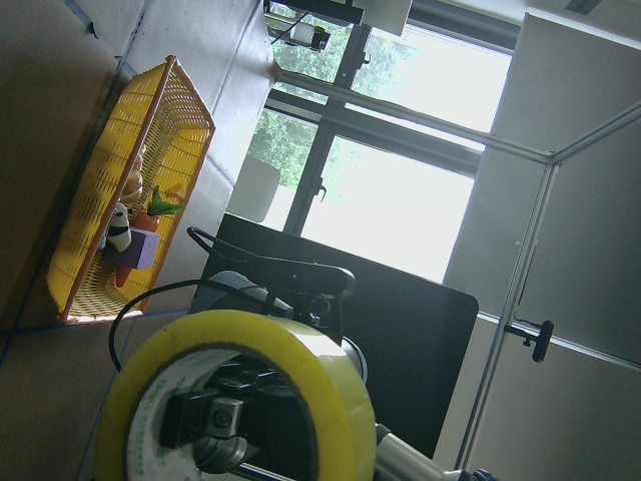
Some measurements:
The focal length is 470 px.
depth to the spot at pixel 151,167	84.0 centimeters.
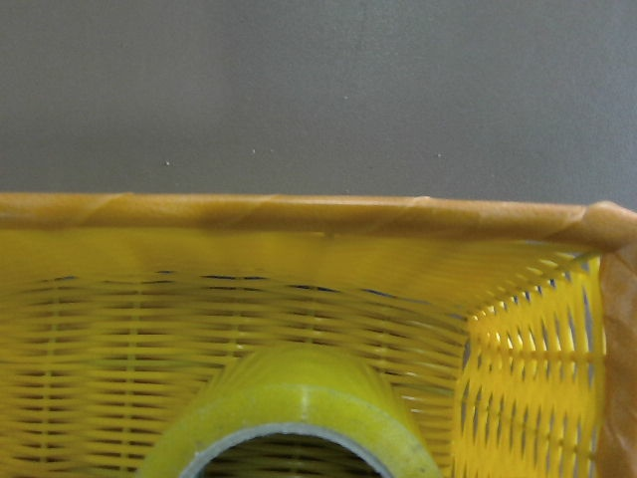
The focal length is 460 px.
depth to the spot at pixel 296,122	20.2 centimeters.
